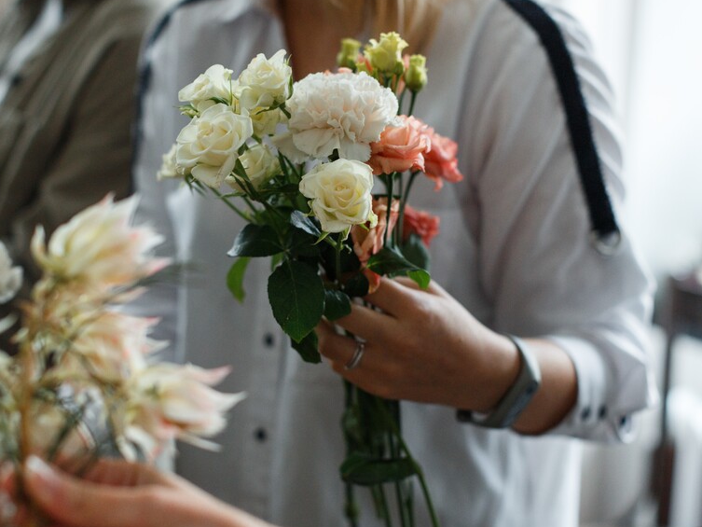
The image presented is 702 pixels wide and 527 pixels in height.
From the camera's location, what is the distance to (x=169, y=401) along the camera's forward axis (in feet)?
1.64

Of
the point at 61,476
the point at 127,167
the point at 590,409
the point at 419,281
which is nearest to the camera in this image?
the point at 61,476

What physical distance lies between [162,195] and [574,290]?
46 centimetres

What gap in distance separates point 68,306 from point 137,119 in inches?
22.1

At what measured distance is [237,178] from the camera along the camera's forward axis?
1.77ft

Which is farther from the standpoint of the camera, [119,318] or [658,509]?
[658,509]

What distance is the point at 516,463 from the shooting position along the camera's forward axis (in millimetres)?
941

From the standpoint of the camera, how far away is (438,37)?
34.6 inches

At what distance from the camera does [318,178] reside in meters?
0.50

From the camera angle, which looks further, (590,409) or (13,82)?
(13,82)

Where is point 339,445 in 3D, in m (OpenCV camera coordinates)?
(-0.01, 0.18, 0.91)

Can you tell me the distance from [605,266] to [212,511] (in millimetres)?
489

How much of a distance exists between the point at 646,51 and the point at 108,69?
1328 millimetres

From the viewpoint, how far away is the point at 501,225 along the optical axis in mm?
857

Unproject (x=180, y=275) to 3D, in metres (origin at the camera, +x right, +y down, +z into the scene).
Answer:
(-0.17, 0.01, 0.88)

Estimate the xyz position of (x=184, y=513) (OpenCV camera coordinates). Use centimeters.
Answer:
(-9, 13, 47)

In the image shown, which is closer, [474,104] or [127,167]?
[474,104]

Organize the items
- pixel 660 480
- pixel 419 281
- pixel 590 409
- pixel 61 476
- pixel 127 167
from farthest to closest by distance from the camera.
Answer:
pixel 660 480 > pixel 127 167 > pixel 590 409 > pixel 419 281 > pixel 61 476

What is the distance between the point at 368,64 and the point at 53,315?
0.26m

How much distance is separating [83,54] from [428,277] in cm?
85

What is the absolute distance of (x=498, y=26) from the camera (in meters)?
0.86

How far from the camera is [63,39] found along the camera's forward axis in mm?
1356

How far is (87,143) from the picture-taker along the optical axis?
1.22m
